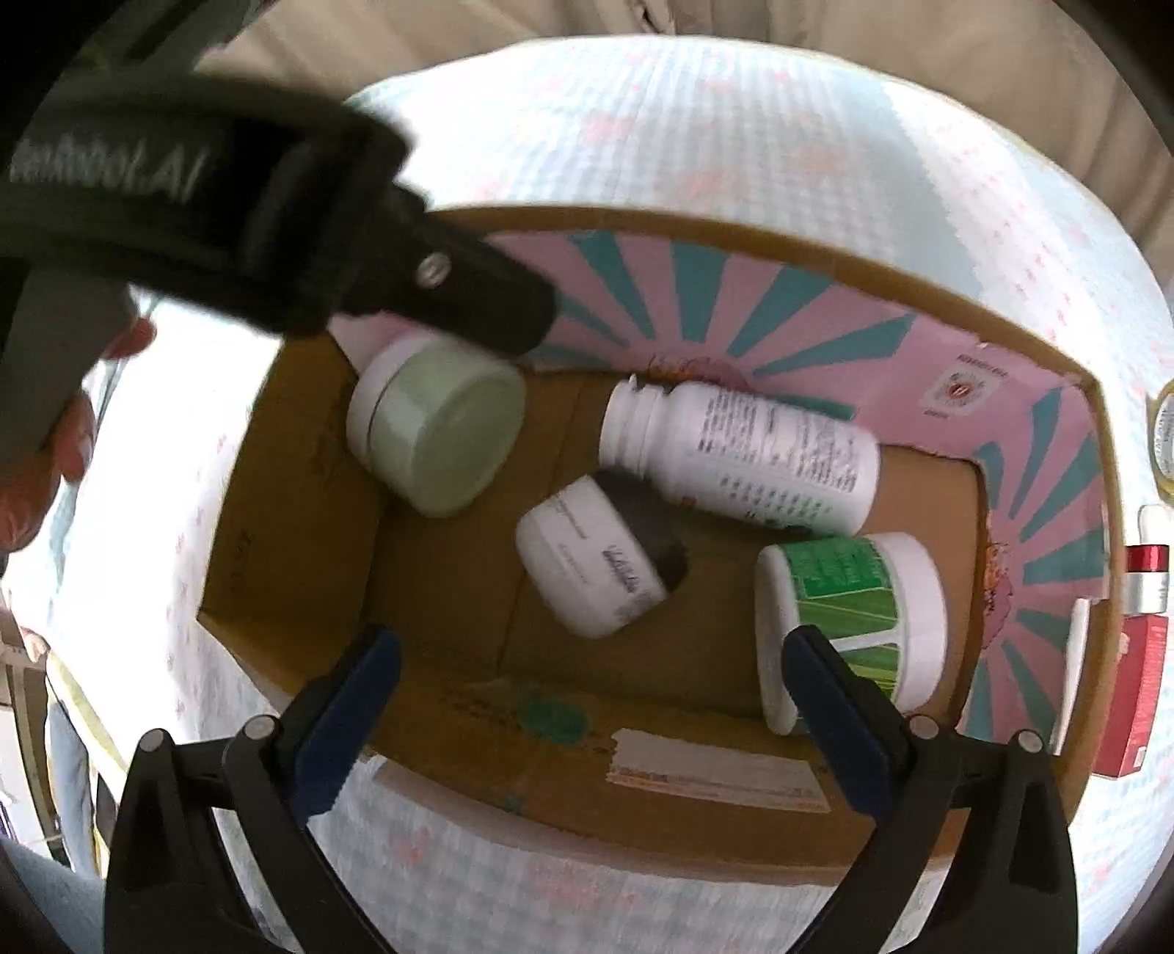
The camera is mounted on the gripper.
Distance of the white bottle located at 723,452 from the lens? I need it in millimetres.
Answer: Roughly 149 mm from the viewpoint.
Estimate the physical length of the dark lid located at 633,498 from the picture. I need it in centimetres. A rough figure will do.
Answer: My estimate is 5 cm.
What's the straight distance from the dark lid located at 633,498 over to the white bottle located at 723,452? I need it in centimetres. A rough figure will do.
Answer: Somewhere around 4 cm.
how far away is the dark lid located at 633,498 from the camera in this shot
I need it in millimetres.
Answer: I'd estimate 155 mm.
